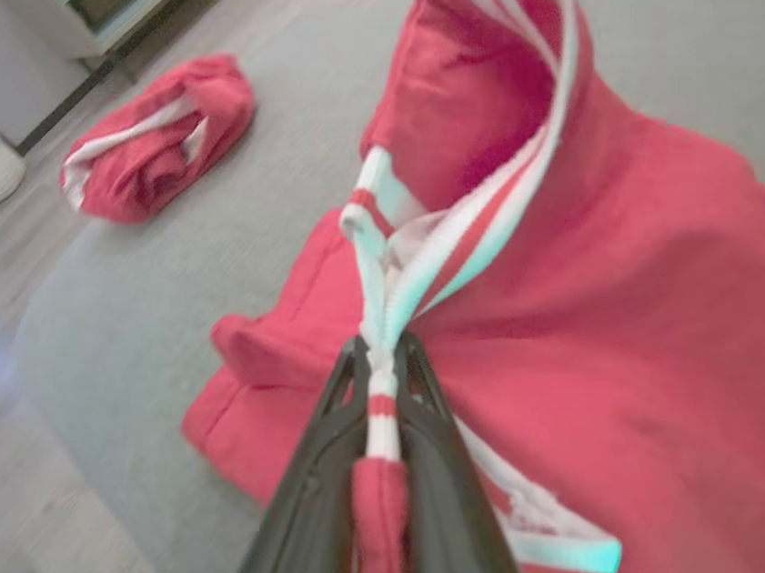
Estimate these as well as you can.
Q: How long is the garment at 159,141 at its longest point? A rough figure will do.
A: about 17 cm
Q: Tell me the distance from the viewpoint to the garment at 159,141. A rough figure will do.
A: about 33 cm
